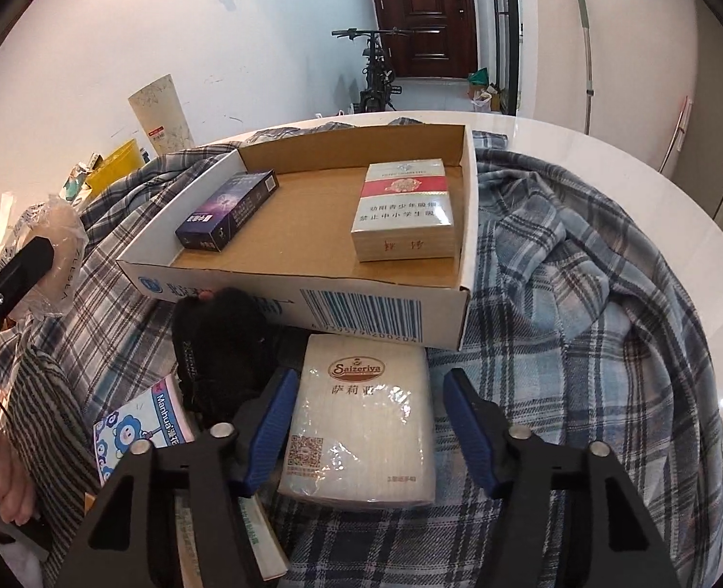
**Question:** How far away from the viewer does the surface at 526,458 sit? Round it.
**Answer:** 6 cm

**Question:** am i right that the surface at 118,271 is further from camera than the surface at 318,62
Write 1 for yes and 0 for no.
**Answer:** 0

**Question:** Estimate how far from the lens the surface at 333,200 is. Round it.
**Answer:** 23 cm

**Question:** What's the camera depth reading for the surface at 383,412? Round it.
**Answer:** 11 cm

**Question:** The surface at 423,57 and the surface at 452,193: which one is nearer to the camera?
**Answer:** the surface at 452,193

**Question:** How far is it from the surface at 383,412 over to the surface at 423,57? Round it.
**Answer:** 416 cm

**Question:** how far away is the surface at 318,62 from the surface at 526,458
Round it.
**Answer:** 227 cm

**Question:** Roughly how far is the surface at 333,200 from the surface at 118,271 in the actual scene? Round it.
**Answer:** 25 cm

